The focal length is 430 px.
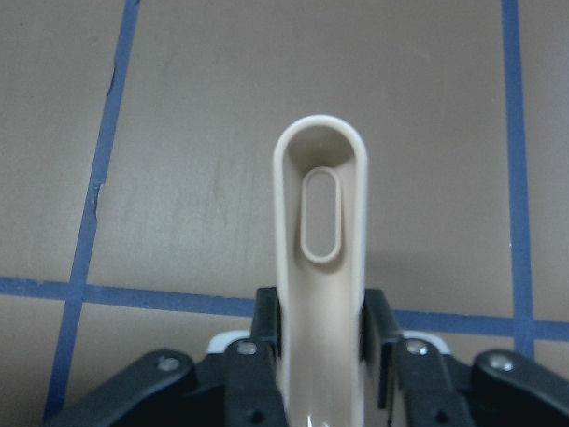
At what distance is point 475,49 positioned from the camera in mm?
273

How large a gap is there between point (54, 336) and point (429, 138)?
0.246 meters

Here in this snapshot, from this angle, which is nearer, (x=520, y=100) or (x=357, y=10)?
(x=520, y=100)

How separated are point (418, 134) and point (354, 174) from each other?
4.84 inches

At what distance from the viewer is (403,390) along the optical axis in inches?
3.62

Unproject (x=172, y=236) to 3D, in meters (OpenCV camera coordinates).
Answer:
(-0.066, 0.014, 0.254)

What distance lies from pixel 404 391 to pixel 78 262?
0.722ft

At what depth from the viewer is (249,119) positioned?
27.1 cm

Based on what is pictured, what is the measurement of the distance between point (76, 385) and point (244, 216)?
0.131 meters

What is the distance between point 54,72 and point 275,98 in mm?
150

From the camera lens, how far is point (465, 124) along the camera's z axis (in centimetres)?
26.0

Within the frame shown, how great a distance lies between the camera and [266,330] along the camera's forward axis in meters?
0.124

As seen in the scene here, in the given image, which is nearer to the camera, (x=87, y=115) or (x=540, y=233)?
(x=540, y=233)

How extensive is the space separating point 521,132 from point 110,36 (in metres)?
0.273

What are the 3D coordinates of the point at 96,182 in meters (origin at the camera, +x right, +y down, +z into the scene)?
(-0.115, -0.019, 0.267)

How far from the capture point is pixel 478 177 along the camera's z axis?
0.822 ft

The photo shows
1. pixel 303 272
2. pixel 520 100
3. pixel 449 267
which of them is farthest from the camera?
pixel 520 100

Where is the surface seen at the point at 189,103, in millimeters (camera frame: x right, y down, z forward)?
(-61, -70, 276)

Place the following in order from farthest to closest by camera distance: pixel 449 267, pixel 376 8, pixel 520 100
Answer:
1. pixel 376 8
2. pixel 520 100
3. pixel 449 267

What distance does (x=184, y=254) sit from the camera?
251mm

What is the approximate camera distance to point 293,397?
0.548 ft

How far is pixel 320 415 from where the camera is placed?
165mm

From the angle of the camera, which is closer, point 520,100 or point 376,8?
point 520,100
